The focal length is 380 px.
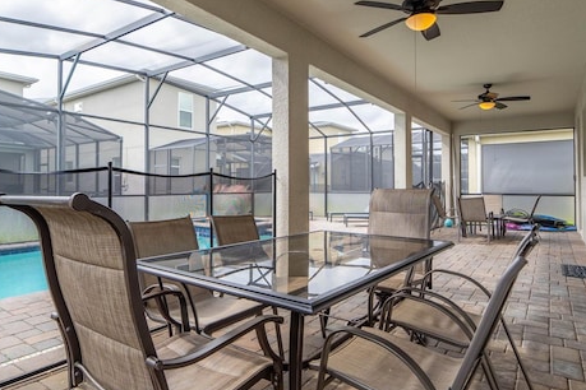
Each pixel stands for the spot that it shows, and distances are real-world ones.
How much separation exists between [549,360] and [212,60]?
18.3 feet

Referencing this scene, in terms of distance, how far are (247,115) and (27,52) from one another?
4.85 m

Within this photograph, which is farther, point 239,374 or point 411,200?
point 411,200

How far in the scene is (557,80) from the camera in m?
6.70

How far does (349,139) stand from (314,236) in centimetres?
747

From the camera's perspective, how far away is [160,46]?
5.30 metres

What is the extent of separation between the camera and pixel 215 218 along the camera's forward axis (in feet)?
9.21

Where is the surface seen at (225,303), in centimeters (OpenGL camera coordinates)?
(-42, -67, -235)

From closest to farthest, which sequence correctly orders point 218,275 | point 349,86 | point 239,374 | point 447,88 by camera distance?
point 239,374, point 218,275, point 349,86, point 447,88

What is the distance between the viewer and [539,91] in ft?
24.5

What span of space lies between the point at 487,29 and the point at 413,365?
452 cm

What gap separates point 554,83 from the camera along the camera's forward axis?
687 centimetres

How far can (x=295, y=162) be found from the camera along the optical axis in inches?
158

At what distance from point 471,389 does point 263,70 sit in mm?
5738

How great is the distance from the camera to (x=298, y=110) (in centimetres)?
404

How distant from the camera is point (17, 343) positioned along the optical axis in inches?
101

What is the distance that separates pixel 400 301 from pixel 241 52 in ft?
15.0

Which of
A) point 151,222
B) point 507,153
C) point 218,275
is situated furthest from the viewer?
point 507,153

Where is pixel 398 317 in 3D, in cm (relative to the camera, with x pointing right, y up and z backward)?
(56, -65, -205)

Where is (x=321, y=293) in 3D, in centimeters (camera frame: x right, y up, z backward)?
(11, -38, -148)

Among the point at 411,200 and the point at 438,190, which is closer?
the point at 411,200

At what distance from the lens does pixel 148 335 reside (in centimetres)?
102

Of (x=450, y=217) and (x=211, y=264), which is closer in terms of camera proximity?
(x=211, y=264)
